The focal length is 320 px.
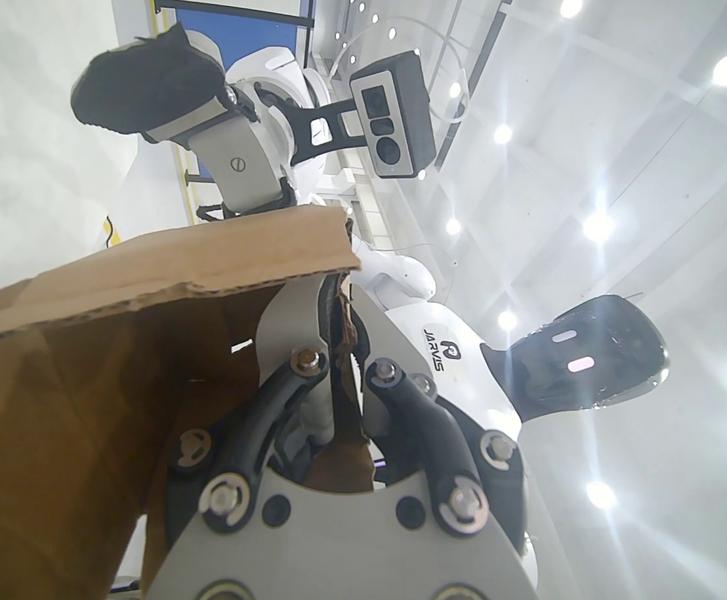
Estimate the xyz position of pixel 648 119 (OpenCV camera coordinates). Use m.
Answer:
(2.981, -1.877, 3.124)

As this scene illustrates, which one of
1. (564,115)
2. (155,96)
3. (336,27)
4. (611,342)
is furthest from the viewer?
(336,27)

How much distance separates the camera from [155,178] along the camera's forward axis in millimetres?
2201

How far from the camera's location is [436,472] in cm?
6.3

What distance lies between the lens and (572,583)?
11.716 feet

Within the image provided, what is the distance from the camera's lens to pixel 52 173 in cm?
31.9

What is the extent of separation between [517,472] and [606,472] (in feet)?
15.297

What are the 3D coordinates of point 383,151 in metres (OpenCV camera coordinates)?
(0.013, -0.097, 0.202)

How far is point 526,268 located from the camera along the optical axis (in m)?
4.488

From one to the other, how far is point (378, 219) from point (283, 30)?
14.658 feet

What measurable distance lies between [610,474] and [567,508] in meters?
0.747

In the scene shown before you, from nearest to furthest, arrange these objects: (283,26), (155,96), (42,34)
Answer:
(155,96) < (42,34) < (283,26)

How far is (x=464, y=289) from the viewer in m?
5.321

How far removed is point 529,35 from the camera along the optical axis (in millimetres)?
3979

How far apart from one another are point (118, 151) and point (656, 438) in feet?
14.717

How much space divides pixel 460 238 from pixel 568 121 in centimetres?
213.4

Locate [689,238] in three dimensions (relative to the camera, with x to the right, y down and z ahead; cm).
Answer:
(321.5, -59.9, 301.2)

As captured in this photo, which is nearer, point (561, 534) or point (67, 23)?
point (67, 23)

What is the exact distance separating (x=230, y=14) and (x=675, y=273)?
463.6cm

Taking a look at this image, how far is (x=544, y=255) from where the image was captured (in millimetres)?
4286

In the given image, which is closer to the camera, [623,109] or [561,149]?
[623,109]

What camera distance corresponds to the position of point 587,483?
142.45 inches

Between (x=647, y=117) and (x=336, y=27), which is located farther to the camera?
(x=336, y=27)
